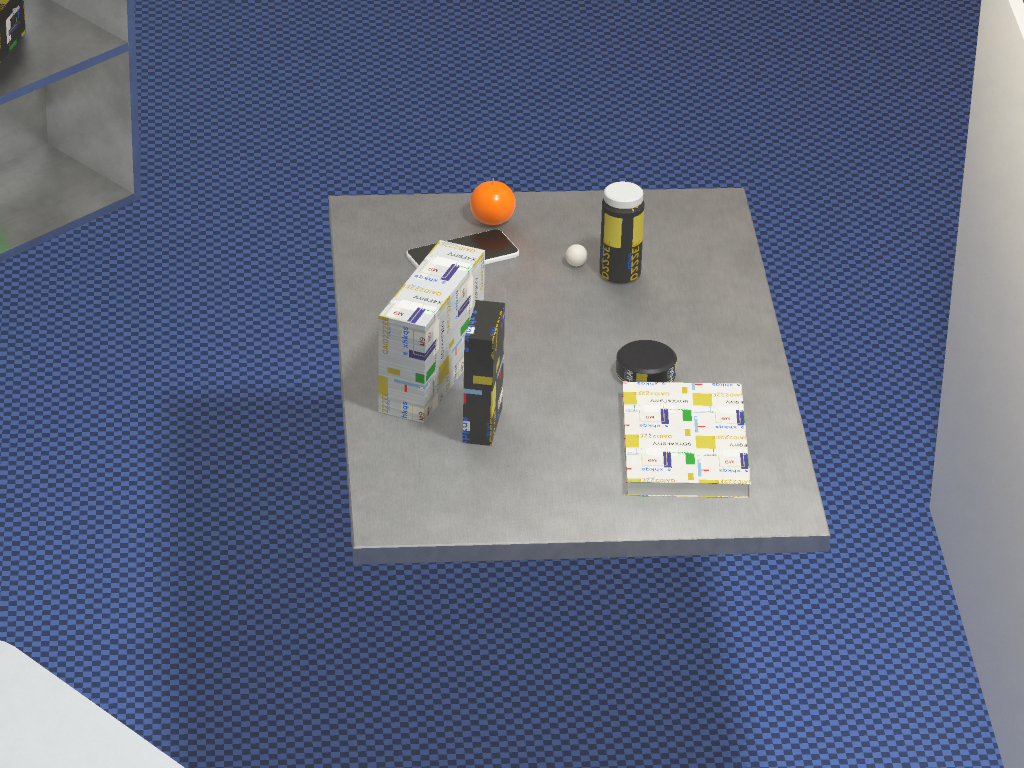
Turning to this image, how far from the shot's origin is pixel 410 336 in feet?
17.005

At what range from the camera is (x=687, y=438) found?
204.58 inches

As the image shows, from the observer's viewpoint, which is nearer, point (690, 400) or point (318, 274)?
point (690, 400)

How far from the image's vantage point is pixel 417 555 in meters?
5.025

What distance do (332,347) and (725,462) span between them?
4.998 ft

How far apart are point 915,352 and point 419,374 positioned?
1.589m

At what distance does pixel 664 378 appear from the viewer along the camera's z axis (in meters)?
5.328

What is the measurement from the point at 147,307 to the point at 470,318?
141.8 cm

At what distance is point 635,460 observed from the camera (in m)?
5.150

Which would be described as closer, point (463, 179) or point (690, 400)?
point (690, 400)

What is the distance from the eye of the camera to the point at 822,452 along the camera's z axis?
6310 millimetres

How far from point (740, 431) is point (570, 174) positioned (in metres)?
1.900

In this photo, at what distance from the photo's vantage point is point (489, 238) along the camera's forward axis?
564.9 cm

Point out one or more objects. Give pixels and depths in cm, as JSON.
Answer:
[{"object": "can", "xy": [646, 362], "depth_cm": 533.1}, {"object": "book", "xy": [685, 440], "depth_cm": 519.2}]

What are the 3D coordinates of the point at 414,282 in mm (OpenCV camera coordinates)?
(-135, -140, 5257)

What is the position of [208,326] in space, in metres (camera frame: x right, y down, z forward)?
(-0.525, -0.100, 6.588)

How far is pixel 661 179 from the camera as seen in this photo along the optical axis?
7.039 meters

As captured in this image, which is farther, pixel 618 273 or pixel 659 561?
pixel 659 561
